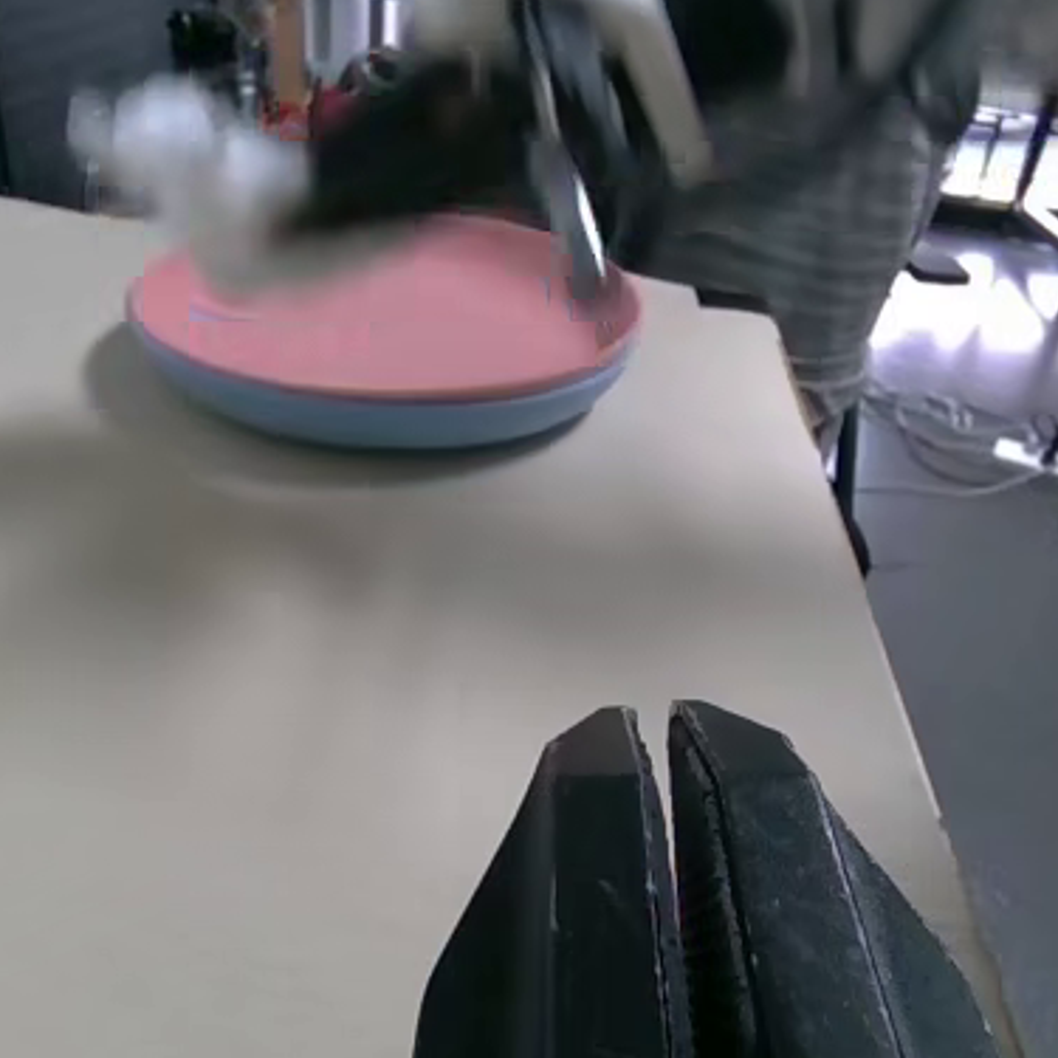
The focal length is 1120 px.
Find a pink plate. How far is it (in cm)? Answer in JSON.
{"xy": [466, 314], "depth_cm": 47.0}
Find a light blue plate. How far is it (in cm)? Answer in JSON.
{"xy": [320, 418], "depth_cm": 36.3}
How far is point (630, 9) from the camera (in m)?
0.227
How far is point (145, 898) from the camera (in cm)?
21.7
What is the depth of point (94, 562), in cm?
30.8
